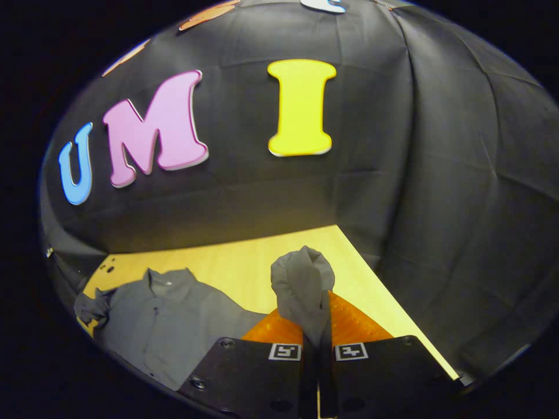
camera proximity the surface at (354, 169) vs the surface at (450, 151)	The surface at (450, 151)
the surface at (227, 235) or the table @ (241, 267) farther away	The surface at (227, 235)
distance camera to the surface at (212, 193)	49.5 centimeters
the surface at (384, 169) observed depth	48.5 centimeters
